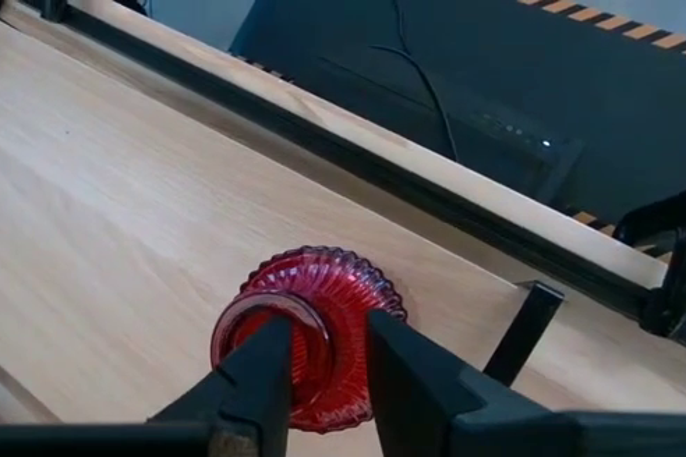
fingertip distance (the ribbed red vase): 1 centimeter.
